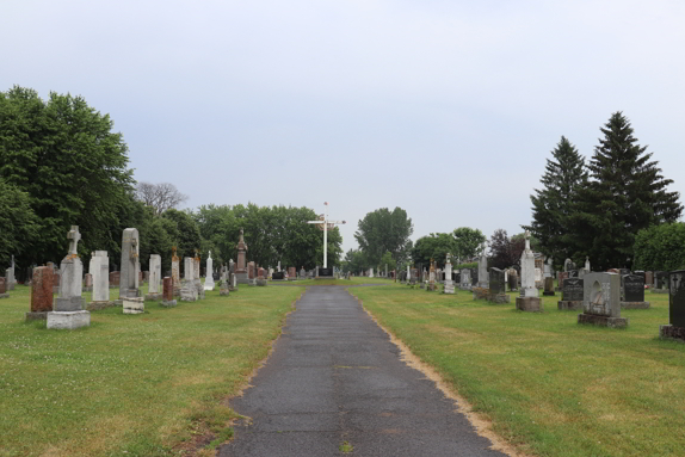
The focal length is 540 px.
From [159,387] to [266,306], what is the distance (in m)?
16.7

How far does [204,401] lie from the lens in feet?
22.7

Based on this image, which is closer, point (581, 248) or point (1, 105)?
point (1, 105)

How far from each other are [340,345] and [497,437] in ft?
22.3

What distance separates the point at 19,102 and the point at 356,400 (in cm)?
3629

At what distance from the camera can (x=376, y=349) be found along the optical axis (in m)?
11.9

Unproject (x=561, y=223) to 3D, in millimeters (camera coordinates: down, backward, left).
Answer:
(-468, -53826, -21714)

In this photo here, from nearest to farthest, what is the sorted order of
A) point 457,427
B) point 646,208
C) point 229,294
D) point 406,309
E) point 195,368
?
point 457,427
point 195,368
point 406,309
point 229,294
point 646,208

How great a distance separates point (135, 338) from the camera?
1199cm

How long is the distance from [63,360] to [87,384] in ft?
6.27

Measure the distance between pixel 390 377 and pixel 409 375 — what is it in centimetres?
42

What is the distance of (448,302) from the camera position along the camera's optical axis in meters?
25.7

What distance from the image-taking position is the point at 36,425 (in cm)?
558

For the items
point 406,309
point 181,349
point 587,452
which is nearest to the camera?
point 587,452

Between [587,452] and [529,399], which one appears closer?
[587,452]

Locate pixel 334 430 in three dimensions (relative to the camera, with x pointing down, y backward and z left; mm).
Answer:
(2191, -5905, 84)

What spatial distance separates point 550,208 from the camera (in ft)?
204

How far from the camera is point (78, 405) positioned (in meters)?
6.41

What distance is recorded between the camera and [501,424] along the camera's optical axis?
6033mm

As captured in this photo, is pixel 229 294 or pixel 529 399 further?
pixel 229 294

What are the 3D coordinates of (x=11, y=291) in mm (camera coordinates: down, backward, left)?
(3333, -28652, 17434)

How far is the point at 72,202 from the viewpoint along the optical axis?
36132mm

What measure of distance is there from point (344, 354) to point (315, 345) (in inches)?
56.3
